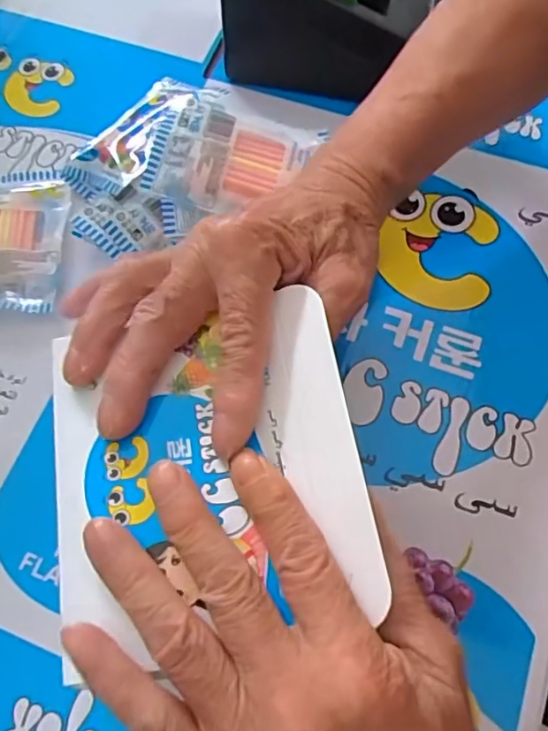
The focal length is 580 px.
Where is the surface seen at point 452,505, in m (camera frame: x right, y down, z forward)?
(0.092, 0.072, 0.300)

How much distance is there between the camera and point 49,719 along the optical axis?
0.859ft

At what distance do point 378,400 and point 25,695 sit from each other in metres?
0.228

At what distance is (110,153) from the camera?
13.65 inches

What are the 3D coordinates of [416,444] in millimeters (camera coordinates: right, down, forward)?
(76, 42, 313)

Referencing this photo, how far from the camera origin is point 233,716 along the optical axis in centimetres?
18.1

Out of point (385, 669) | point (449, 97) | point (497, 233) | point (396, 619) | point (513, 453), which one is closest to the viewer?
point (385, 669)

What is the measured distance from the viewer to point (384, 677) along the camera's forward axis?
177 millimetres

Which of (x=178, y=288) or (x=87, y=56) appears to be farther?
(x=87, y=56)

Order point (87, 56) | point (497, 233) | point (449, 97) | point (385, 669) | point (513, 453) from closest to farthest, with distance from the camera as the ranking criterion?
point (385, 669) → point (449, 97) → point (513, 453) → point (497, 233) → point (87, 56)

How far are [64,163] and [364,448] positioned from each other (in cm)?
26.4

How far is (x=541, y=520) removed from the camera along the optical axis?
0.299 metres

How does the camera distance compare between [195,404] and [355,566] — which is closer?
[355,566]

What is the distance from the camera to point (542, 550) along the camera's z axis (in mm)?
293

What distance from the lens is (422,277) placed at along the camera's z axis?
35.1 cm

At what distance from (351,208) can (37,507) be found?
0.220 metres

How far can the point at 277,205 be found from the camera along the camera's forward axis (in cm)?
25.4

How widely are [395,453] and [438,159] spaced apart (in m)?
0.153

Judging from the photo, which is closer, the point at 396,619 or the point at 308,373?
the point at 396,619

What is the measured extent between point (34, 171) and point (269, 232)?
222 mm

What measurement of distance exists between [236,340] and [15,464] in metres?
0.160

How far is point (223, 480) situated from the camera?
0.745 ft

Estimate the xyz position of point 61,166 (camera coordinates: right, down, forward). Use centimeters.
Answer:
(-14.0, -13.1, 37.9)
